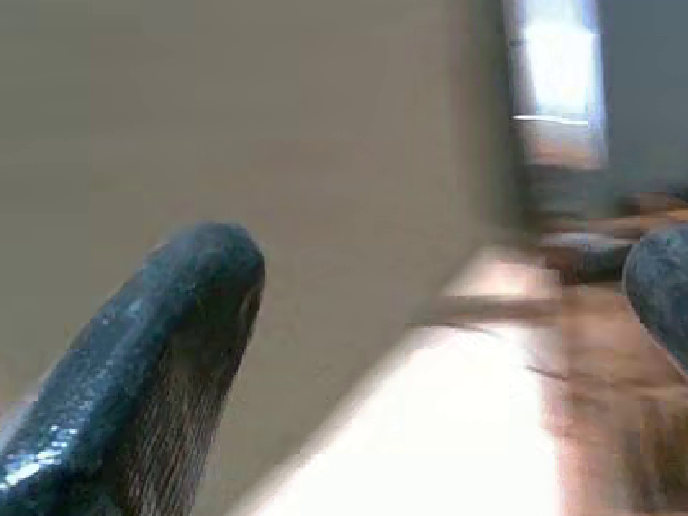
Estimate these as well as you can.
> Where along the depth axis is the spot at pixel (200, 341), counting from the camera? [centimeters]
About 8.1 cm
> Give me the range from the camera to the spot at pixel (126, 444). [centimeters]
About 6.5 cm
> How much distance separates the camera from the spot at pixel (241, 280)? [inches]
About 3.8 in
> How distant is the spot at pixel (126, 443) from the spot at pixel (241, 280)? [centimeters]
About 3.5 cm
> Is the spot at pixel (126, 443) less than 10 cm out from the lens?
Yes
